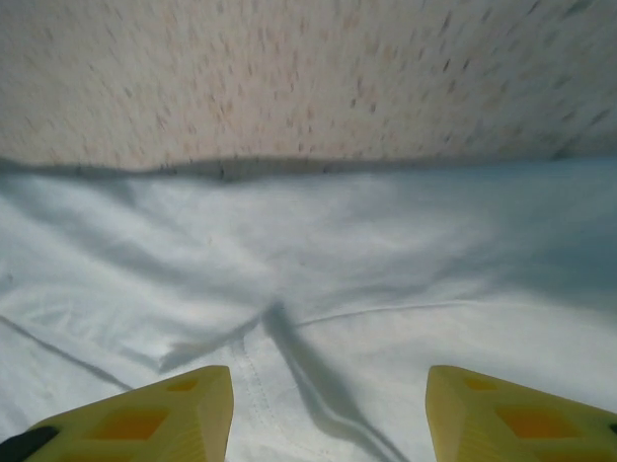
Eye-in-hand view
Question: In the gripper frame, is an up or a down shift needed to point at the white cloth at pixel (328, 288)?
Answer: down

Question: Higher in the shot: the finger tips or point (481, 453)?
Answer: the finger tips

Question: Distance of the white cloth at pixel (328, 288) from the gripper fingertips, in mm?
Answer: 75

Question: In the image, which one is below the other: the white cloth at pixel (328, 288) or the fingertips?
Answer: the fingertips

